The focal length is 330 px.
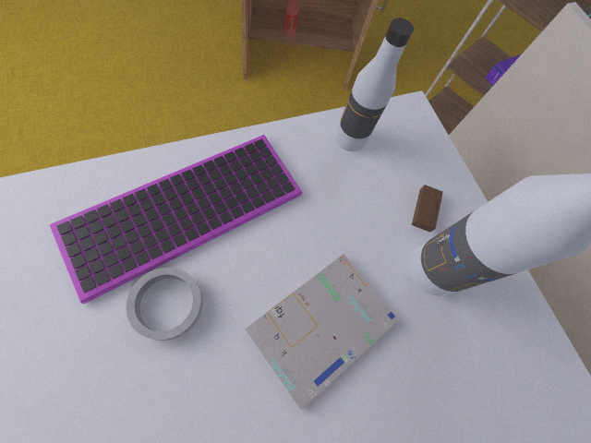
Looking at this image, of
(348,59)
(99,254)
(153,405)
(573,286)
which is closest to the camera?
(153,405)

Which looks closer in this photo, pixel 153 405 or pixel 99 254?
pixel 153 405

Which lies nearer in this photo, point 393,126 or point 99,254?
point 99,254

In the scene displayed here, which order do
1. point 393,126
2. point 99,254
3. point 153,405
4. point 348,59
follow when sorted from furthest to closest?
point 348,59 > point 393,126 > point 99,254 > point 153,405

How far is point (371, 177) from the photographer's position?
600 mm

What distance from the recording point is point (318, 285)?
500mm

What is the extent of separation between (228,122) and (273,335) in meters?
1.23

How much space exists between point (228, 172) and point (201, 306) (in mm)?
217

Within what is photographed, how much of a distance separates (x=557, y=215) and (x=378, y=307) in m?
0.27

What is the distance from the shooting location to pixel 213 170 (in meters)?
0.55

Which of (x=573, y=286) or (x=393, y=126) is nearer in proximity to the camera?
(x=393, y=126)

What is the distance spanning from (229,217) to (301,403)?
282 millimetres

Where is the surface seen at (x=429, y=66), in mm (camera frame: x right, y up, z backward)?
(726, 835, -1800)

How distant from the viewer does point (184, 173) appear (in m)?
0.54

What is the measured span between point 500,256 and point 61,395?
55.2cm

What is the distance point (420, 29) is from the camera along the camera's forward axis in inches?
74.91

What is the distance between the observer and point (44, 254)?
48.0 cm

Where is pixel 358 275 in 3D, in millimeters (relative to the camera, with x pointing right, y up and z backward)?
(98, -83, -515)

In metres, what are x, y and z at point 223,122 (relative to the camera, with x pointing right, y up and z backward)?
(-0.322, 0.446, -1.498)

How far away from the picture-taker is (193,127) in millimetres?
1466

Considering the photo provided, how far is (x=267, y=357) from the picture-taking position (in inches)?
17.89

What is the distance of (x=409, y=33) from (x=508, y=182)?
596mm

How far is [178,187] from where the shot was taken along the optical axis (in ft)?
1.73
